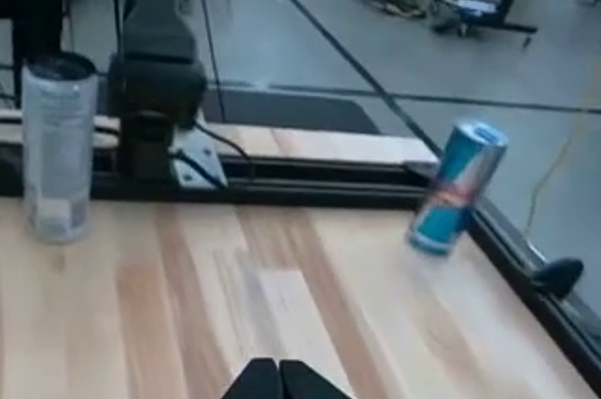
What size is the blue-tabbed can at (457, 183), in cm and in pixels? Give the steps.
Physical size ≈ 13.5 cm
Edge pixels: (425, 249), (487, 124)
Size in the image = √((487 - 425)² + (249 - 124)²) = 140 px
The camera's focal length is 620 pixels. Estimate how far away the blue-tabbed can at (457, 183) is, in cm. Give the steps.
Depth = focal length · physical size / size in the image = 620 · 13.5 / 140 = 59.8 cm
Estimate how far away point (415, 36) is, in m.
4.152
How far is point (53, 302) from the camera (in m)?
0.497
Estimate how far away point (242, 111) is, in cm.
280.9
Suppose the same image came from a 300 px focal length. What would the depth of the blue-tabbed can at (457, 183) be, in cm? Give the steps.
Depth = focal length · physical size / size in the image = 300 · 13.5 / 140 = 28.9 cm
